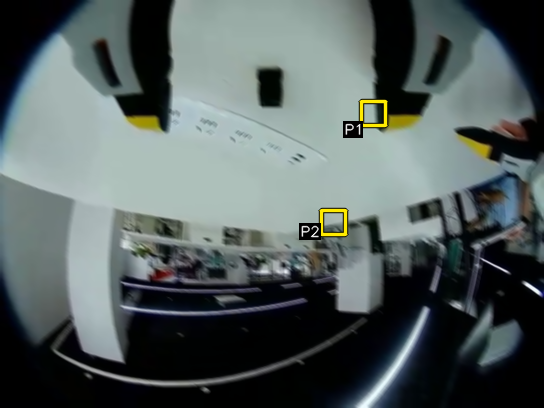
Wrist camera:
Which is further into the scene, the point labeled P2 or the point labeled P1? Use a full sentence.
Ranking the point labeled P2 and the point labeled P1 by depth, the farther comes out as the point labeled P2.
